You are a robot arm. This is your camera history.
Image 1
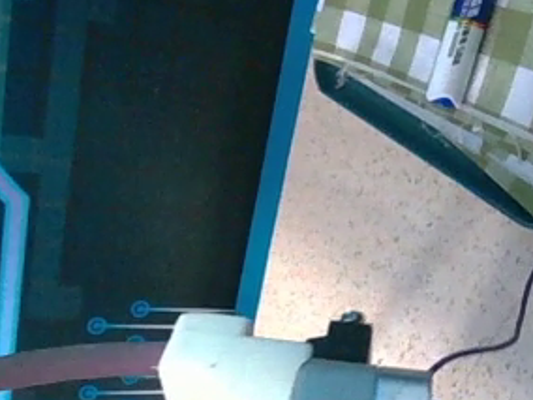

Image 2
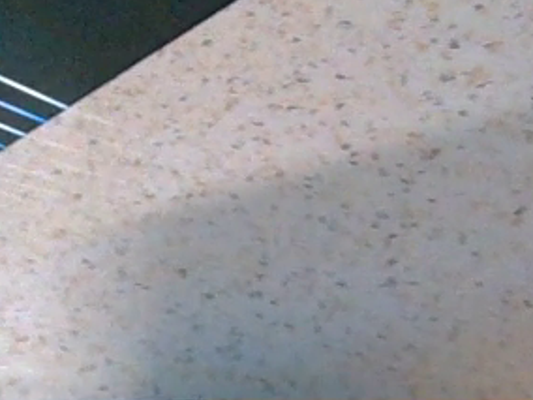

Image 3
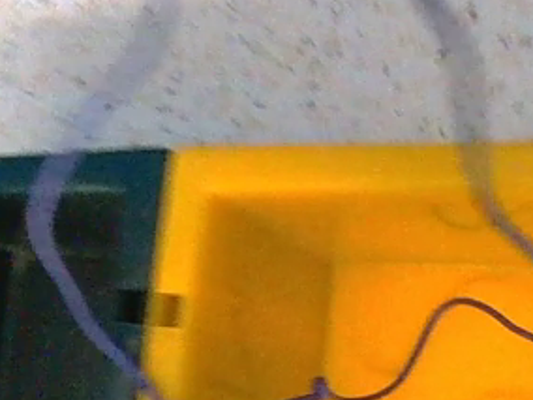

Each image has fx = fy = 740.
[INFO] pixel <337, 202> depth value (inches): 5.8
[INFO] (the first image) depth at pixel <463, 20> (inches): 15.1
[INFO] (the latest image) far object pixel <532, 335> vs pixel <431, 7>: pixel <431, 7>
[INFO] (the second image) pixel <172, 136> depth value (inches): 12.2
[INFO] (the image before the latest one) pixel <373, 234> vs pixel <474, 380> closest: pixel <474, 380>
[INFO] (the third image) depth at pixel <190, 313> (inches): 5.9
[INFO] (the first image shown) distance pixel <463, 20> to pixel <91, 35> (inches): 13.4
